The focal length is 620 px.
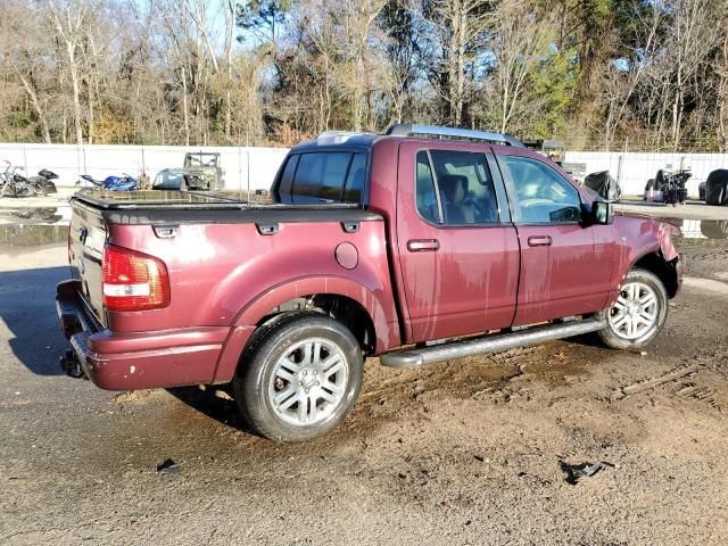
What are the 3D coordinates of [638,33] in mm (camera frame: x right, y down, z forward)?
(18243, -15901, 41000)

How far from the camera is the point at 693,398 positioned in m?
4.58

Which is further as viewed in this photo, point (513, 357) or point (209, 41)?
point (209, 41)

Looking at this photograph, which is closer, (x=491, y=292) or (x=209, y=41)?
(x=491, y=292)

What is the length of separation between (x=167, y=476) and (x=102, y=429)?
2.74ft

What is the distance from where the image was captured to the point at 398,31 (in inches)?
1469

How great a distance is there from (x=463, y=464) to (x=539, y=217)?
210 cm

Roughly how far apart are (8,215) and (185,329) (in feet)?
52.5

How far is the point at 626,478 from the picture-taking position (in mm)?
3420

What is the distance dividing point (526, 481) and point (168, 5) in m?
41.1

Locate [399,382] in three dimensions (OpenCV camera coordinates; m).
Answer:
(0.28, 0.87, 4.91)

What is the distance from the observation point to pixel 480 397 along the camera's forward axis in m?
4.57

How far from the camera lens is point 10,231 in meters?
13.4

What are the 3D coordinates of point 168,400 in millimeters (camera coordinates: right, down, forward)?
(-1411, 925, 4465)

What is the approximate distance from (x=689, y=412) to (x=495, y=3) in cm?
3287

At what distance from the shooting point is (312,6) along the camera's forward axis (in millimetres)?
36906

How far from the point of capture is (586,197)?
514 centimetres

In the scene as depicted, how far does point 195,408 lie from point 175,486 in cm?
105

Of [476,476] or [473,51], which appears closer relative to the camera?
[476,476]

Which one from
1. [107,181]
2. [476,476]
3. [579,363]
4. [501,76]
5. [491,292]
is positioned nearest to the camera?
[476,476]

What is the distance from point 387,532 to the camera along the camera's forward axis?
9.57ft

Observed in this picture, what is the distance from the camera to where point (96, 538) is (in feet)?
9.30

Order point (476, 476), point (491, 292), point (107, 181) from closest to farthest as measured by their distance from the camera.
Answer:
point (476, 476), point (491, 292), point (107, 181)
